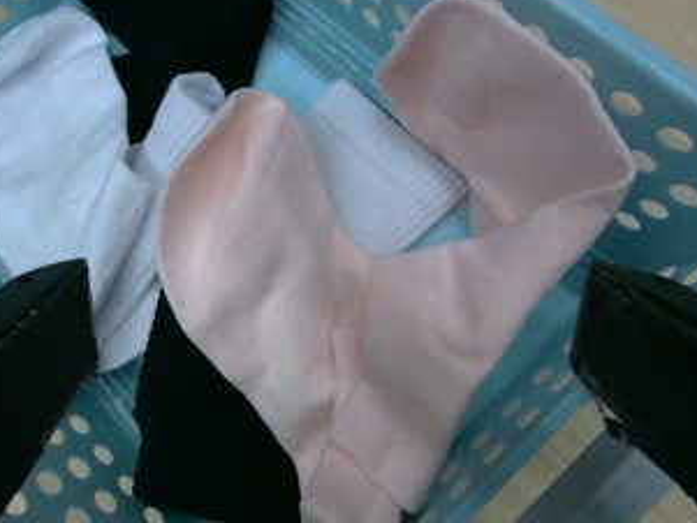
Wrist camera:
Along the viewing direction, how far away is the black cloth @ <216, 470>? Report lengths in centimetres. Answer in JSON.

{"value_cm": 17.8}

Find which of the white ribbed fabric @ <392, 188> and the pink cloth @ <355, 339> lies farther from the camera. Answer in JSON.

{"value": "white ribbed fabric"}

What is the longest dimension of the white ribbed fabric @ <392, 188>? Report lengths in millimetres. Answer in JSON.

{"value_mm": 69}

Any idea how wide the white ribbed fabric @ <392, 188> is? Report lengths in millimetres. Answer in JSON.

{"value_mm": 40}

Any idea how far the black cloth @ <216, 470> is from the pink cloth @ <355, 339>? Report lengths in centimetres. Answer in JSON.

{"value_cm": 6.8}

